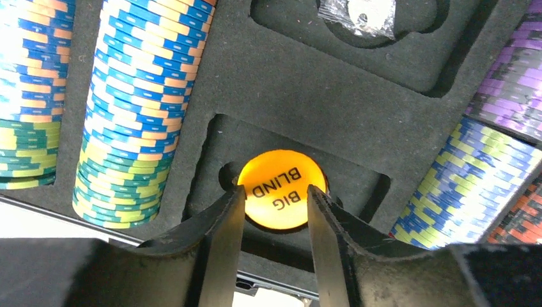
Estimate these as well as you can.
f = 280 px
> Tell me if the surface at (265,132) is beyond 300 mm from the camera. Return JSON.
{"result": false}
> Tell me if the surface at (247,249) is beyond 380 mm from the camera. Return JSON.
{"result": false}
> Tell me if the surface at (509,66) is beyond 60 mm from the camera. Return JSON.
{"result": true}
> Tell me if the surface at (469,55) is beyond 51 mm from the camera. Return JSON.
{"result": true}
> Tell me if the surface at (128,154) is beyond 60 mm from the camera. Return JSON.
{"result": true}
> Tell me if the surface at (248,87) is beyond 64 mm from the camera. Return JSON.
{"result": true}
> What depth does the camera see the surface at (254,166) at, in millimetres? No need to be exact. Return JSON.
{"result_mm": 142}
